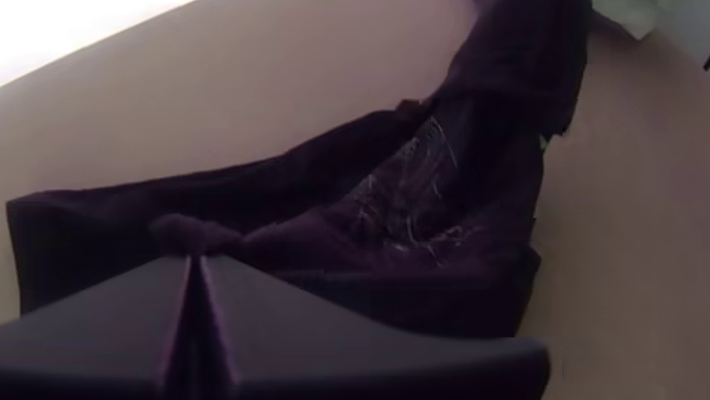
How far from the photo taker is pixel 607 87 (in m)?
0.562

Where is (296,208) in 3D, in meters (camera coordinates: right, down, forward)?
(-0.046, 0.006, 0.406)

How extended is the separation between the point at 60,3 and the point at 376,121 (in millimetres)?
514

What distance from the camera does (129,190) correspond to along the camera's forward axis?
37.4 cm

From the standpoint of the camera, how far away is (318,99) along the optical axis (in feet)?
1.554

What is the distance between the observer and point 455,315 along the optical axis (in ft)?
1.038

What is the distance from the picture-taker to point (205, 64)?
1.564 ft

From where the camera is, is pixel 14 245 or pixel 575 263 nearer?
pixel 14 245

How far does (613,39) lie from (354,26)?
1.228ft

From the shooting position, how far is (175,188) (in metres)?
0.383

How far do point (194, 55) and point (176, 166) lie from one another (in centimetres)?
13.7

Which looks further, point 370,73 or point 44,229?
point 370,73

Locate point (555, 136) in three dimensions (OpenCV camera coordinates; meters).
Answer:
(0.210, -0.056, 0.501)

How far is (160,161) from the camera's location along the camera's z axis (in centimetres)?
40.9

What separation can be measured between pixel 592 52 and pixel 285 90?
1.329 feet

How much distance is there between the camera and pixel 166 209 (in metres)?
0.371
